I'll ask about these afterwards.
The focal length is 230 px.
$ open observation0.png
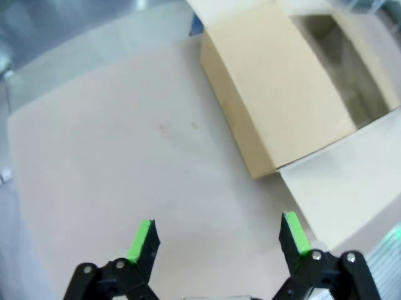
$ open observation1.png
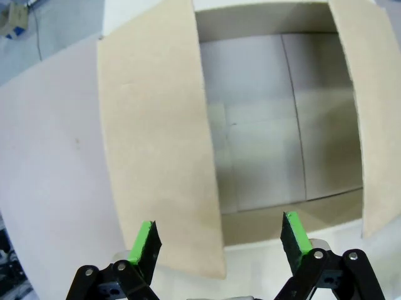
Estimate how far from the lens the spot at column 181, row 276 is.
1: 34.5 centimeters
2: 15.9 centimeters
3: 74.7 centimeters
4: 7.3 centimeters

1

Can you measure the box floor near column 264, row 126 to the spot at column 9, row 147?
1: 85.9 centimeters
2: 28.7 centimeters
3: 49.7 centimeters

3

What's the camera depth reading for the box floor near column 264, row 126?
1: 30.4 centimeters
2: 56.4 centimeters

1

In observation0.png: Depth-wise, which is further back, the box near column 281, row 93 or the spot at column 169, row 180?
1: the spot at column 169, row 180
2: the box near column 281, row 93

1

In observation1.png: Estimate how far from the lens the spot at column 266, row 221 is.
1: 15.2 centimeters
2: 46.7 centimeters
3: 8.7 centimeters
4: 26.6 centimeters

4

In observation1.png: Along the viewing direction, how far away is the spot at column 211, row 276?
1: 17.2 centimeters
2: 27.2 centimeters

1

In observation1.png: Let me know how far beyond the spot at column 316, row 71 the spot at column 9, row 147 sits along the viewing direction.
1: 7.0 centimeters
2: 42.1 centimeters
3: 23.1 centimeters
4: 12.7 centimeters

1

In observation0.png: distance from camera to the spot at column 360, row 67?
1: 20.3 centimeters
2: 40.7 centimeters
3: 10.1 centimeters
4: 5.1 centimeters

2

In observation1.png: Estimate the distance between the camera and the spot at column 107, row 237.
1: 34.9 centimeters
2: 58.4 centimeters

1

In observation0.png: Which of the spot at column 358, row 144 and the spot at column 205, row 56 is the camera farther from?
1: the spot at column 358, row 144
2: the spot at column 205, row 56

2

